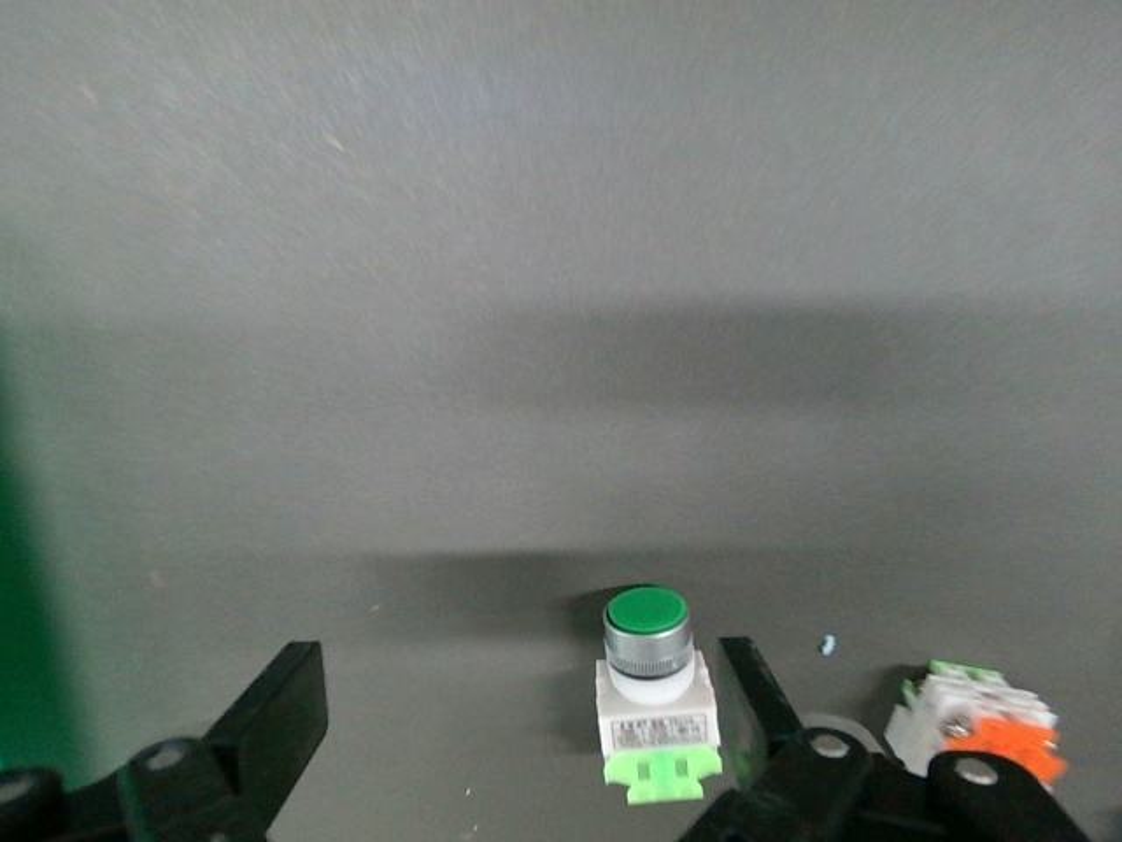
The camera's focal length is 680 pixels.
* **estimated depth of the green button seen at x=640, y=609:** 0.21 m.
